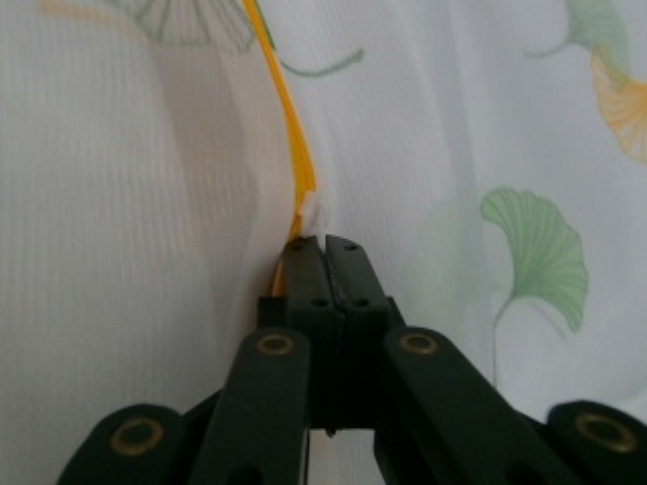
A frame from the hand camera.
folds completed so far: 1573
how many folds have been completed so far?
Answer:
1573 folds have been completed so far.
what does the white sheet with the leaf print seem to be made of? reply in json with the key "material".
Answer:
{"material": "fabric"}
Between the cloth seen at <59, 203> and the spot seen at <286, 112>, how much farther out is the latter? A rough figure will do. Answer in a sentence.
Answer:
Measured from the camera, the spot seen at <286, 112> sits behind the cloth seen at <59, 203> by 3 cm.
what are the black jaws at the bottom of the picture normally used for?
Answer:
they're used for gripping and holding things.
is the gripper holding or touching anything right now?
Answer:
yes, it seems to be at the yellow-orange edge or strip on the white leaf-print material.
